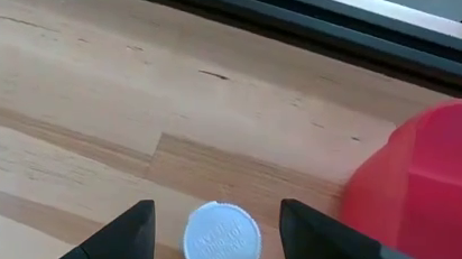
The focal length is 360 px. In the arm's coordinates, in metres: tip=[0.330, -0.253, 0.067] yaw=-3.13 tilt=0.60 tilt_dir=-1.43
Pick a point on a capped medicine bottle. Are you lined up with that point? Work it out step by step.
Capped medicine bottle: at (220, 242)
Going straight down, the gripper lands at: (222, 215)
Error right in the picture ≈ -0.001 m
Error up in the picture ≈ -0.009 m
Picture right, in the arm's axes = (cos(yaw), sin(yaw)) = (cos(-3.13), sin(-3.13)) = (-1.000, -0.012)
Picture up, in the arm's axes = (-sin(yaw), cos(yaw)) = (0.012, -1.000)
Move = error right × picture right + error up × picture up = -0.001 × (-1.000, -0.012) + (-0.009) × (0.012, -1.000) = (0.001, 0.009) m
New position = tip + move = (0.330, -0.253) + (0.001, 0.009) = (0.331, -0.244) m
Distance to move = √(0.001² + 0.009²) = 0.009 m
Lined up (within 0.02 m)? 0.009 < 0.02, so yes
